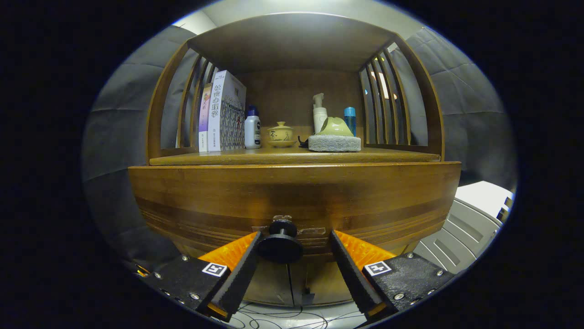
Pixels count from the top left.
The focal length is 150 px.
farther object (the point at <358, 213> | the point at <305, 120>) = the point at <305, 120>
distance the point at <230, 94> to the point at <358, 213> = 42 cm
more remote of the point at <320, 151> and the point at <230, 94> = the point at <230, 94>
camera depth of the point at <326, 139> = 19 cm
the point at <377, 236> or the point at <243, 76> in front = the point at <377, 236>
3D distance between the point at <305, 120> and the point at <326, 139> = 36 cm
